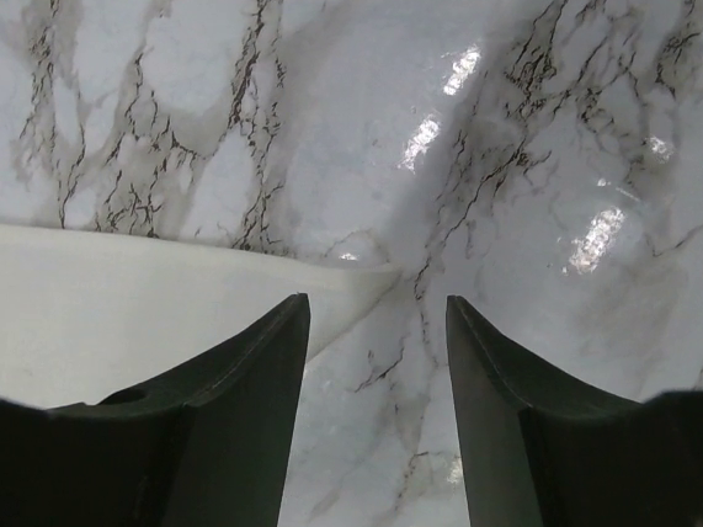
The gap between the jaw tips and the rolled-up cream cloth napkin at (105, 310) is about 14 cm.
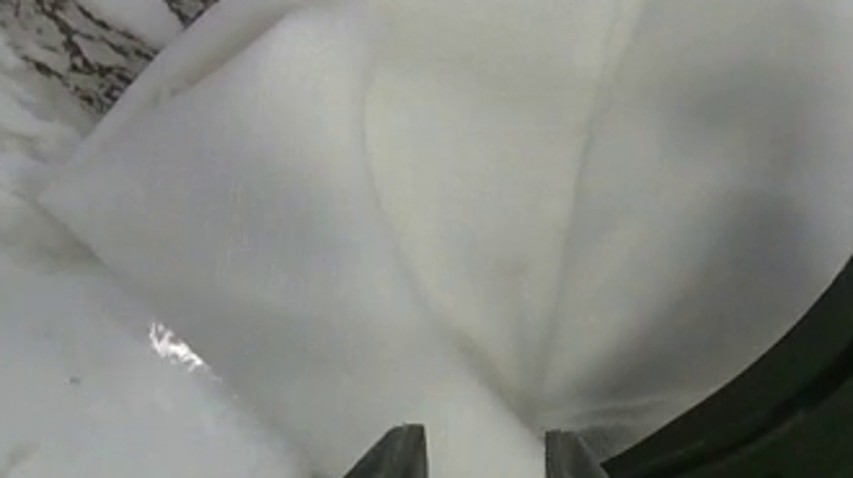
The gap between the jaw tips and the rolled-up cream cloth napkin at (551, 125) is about 10 cm.
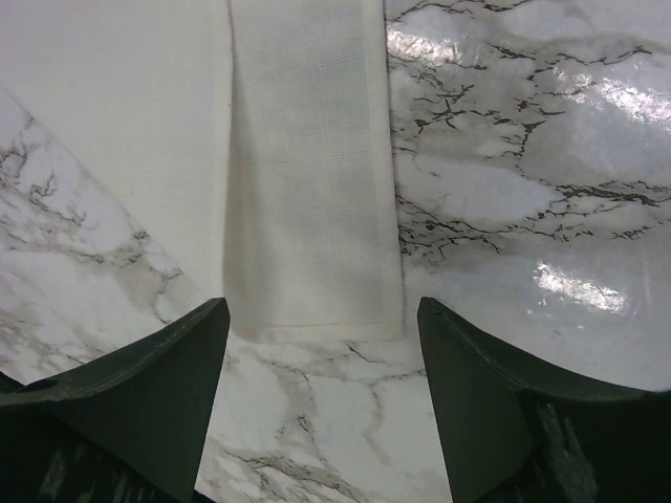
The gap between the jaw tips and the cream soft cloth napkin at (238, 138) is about 10 cm.
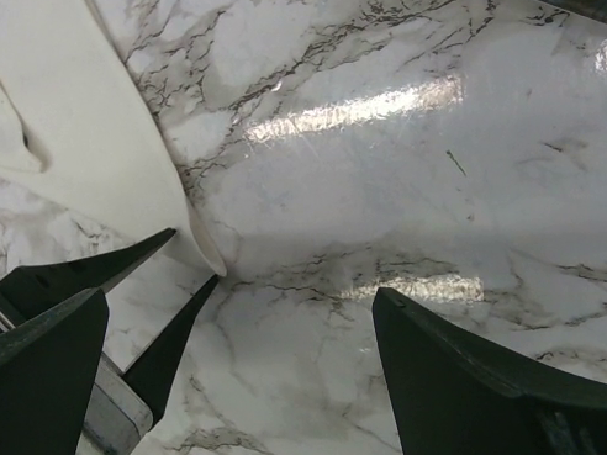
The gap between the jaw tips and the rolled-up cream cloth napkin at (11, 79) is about 35 cm.
